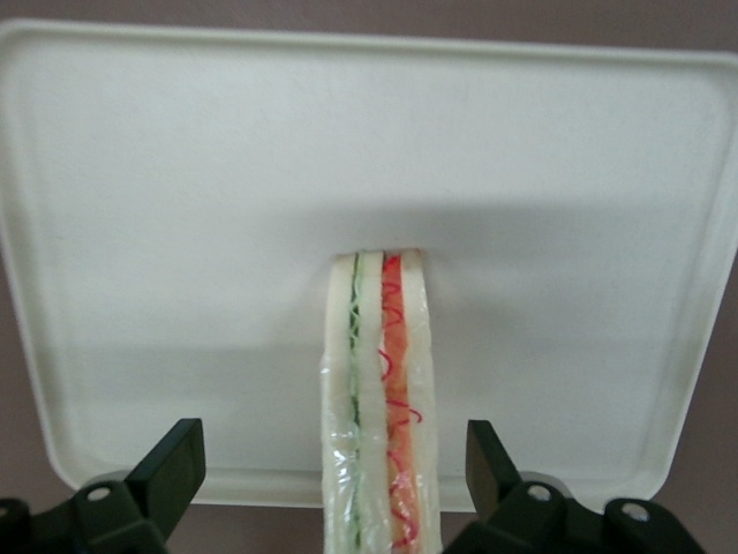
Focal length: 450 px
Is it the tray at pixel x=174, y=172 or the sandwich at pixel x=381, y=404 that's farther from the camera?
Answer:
The more distant is the tray.
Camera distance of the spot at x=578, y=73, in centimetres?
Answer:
Roughly 21.4 centimetres from the viewpoint.
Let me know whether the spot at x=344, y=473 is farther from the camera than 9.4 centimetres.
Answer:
yep
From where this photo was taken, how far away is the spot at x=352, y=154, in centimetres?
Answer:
Approximately 22.5 centimetres.
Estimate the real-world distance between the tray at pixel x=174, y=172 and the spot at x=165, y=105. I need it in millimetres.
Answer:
It's about 32 millimetres.
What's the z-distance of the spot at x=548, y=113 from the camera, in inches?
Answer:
Estimated at 8.6 inches.
